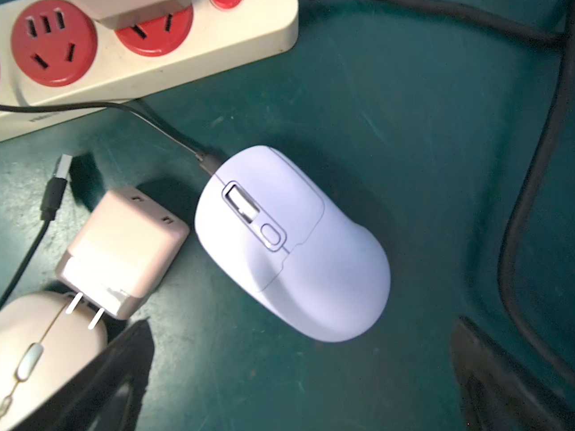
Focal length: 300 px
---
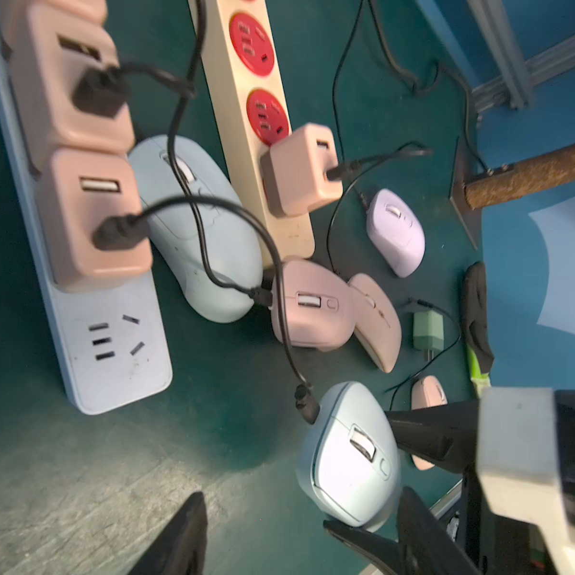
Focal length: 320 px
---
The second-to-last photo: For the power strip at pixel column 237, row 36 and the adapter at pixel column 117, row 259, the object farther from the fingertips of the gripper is the power strip.
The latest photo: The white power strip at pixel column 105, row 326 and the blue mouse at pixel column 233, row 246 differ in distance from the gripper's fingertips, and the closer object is the white power strip.
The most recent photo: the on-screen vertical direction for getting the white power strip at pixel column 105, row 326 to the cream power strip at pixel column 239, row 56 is up
